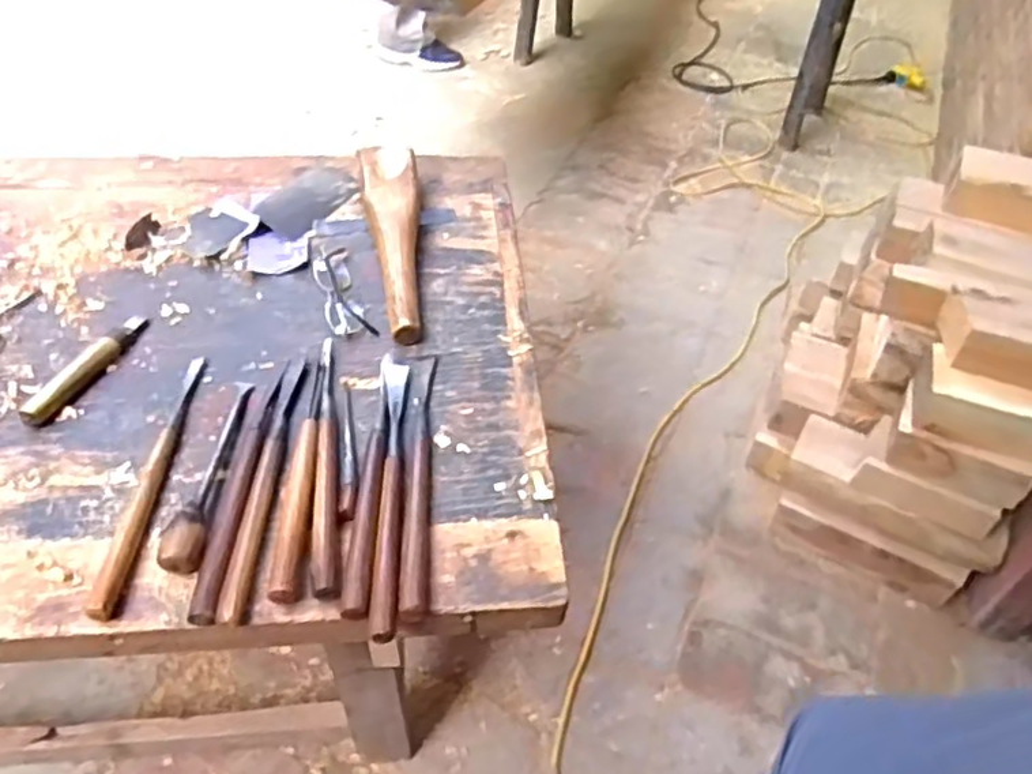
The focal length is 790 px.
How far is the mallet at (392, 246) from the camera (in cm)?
78.2
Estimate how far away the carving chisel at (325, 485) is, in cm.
60.9
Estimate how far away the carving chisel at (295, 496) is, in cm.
58.9
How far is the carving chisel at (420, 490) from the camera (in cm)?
59.8
